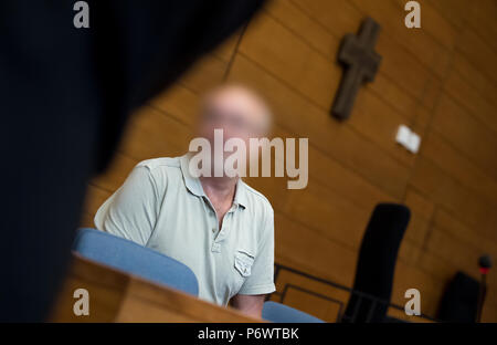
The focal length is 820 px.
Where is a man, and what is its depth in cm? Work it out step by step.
Position in the image: (205, 209)
Edges: (205, 96), (214, 302)
Size in the image = √((214 - 205)² + (302 - 96)²) = 206 px
Actual size ≈ 65.5 cm
Depth = focal length · actual size / size in the image = 820 · 65.5 / 206 = 260.7 cm
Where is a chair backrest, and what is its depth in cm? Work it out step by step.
Position in the image: (135, 259)
Edges: (76, 237), (198, 284)
Size in the image = √((198 - 76)² + (284 - 237)²) = 131 px
Actual size ≈ 38.1 cm
Depth = focal length · actual size / size in the image = 820 · 38.1 / 131 = 238.5 cm
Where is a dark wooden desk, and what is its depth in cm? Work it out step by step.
Position in the image: (131, 299)
Edges: (61, 290), (260, 321)
Size in the image = √((260 - 61)² + (321 - 290)²) = 201 px
Actual size ≈ 47.2 cm
Depth = focal length · actual size / size in the image = 820 · 47.2 / 201 = 192.6 cm
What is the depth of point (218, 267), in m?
2.597
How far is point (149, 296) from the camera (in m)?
1.944
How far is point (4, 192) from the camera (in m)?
1.550
